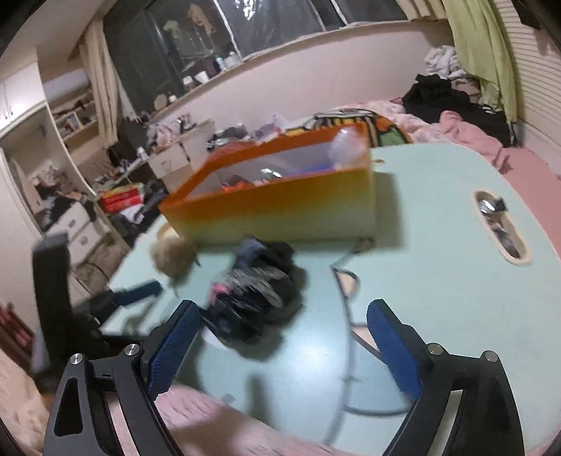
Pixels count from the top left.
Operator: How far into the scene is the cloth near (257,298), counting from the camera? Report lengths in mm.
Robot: 139
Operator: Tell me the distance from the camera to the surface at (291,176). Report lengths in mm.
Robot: 293
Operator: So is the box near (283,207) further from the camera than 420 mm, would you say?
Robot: no
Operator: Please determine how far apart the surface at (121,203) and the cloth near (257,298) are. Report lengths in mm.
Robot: 1755
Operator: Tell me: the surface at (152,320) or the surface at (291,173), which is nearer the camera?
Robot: surface at (152,320)
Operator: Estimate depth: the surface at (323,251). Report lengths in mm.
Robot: 189
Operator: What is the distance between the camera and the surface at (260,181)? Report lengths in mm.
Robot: 314
